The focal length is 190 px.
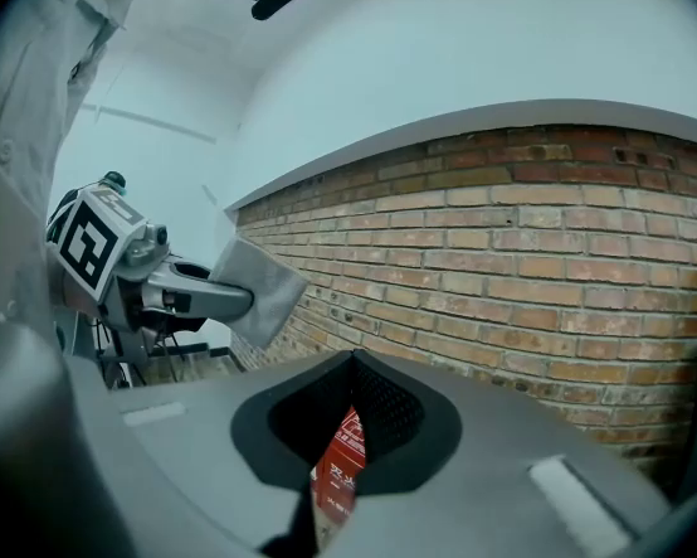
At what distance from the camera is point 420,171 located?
521 millimetres

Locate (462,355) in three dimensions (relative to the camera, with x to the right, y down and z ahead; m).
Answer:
(0.303, 0.211, 0.450)

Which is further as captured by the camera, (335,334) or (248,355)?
(248,355)

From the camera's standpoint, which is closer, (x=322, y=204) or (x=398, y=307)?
(x=398, y=307)

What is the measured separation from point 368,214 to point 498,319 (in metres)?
0.523

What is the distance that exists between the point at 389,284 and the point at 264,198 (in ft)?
3.723

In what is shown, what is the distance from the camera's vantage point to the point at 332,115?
579mm

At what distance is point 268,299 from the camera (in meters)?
0.195

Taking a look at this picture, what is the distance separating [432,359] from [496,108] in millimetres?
668

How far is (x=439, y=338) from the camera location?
49.4 cm

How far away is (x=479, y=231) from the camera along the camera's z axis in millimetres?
423

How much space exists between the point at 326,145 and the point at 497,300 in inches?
28.96

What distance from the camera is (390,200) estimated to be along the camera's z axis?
0.595 m

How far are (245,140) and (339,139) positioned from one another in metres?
1.336

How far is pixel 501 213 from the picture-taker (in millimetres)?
383

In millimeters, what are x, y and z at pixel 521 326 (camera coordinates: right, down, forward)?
(414, 124, 358)

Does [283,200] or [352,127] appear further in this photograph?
[283,200]

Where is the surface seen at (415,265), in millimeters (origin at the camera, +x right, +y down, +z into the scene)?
(199, -40, 542)

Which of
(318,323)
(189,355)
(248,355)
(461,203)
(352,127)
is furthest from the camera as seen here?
(189,355)

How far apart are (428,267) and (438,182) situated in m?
0.259

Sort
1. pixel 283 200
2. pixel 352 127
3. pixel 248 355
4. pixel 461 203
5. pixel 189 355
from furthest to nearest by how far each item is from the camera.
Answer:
pixel 189 355 → pixel 248 355 → pixel 283 200 → pixel 352 127 → pixel 461 203

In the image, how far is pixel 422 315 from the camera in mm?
529

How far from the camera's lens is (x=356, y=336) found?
0.685 metres
